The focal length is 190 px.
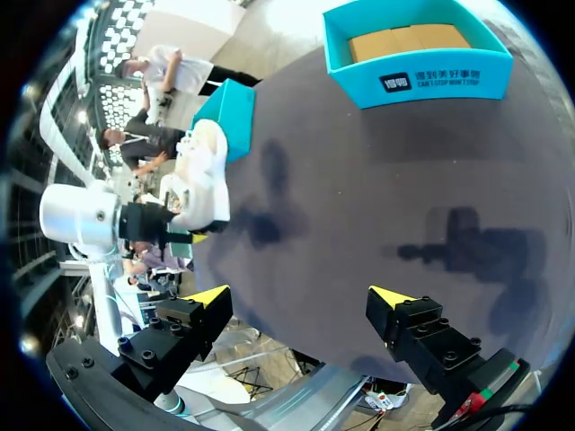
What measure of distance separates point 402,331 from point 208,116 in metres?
1.037

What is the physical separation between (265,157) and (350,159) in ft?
0.965

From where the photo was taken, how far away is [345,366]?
377 millimetres

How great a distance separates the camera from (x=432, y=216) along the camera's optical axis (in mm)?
285

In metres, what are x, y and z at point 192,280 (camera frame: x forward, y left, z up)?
(3.448, 2.306, -1.287)

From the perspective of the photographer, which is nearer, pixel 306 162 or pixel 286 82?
pixel 306 162

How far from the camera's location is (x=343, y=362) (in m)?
0.382

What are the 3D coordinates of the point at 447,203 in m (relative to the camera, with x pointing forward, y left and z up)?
(0.265, -0.268, 0.031)

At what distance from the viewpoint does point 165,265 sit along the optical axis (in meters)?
1.516

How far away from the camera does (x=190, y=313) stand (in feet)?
0.199

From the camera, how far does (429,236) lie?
0.288 meters

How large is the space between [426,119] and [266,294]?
0.636m

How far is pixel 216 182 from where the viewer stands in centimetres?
36.0

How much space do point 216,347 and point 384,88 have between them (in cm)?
215.9

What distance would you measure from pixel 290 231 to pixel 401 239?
28.0 centimetres

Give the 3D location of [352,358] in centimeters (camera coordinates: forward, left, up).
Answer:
(36.8, -13.1, -34.6)

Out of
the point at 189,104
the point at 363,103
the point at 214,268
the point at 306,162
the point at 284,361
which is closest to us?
the point at 363,103

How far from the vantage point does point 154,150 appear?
1.399 m

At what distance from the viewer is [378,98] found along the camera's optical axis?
31.3cm

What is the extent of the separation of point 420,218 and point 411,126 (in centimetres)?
18.9

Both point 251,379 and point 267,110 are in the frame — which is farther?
point 251,379

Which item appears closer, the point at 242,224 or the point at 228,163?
the point at 242,224

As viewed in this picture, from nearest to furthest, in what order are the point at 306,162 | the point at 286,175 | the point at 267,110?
the point at 306,162 → the point at 286,175 → the point at 267,110
